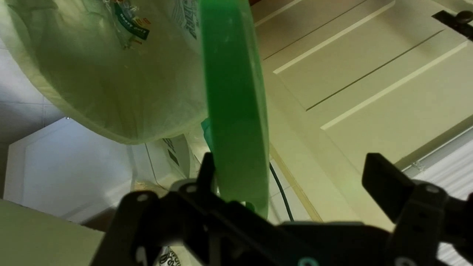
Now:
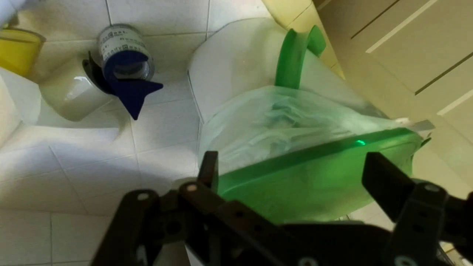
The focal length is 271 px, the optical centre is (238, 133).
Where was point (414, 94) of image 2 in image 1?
[305, 110]
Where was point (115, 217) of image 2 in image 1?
on the gripper
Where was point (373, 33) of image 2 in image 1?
[281, 59]
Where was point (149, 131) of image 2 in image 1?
out of view
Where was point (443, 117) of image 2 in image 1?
[325, 131]
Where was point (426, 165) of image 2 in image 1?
[302, 163]
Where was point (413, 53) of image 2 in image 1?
[309, 78]
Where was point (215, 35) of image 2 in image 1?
out of view
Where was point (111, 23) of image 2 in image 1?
out of view
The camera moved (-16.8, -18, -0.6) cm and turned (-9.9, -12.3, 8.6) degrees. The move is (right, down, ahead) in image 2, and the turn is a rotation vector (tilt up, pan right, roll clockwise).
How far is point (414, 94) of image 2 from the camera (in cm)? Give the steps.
In image 1: (305, 110)
Lens distortion: small
Corrected for the turn = (305, 110) rotated by (9.9, 12.3, -8.6) degrees = (366, 42)
Parallax in y = 42 - 94 = -52 px
Pixels from centre = 42 - 133 = -91 px
Depth = (focal length * move down - pixels from centre * move ahead) / parallax = (271 * (-18) - (-91) * (-0.6)) / (-52) = (-4878 - 54.6) / (-52) = -4932.6 / (-52) = 94.9 cm
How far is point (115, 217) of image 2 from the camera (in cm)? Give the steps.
In image 1: it moves with the camera, so can't triangulate
Estimated depth: about 9.6 cm
